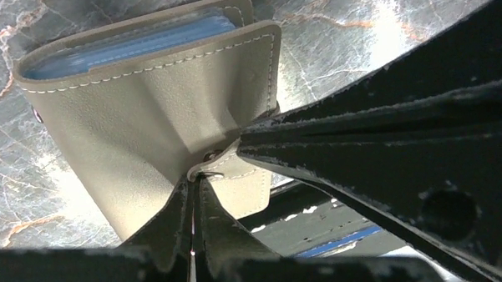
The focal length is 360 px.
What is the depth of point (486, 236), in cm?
4.7
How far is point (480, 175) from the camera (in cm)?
4.9
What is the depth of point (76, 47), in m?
0.109
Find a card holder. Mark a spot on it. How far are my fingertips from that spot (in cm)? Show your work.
Where the fingertips would meet: pixel (193, 184), depth ≈ 14.9 cm
Card holder: pixel (149, 118), depth ≈ 12.4 cm
Ahead = object depth - fingertip depth = 12.4 - 14.9 = -2.5 cm
Right of the fingertips ≈ -1.5 cm
Down from the fingertips ≈ -2.6 cm
Total distance = √(ahead² + right² + down²) = √((-2.5)² + (-1.5)² + (-2.6)²) = 3.9 cm
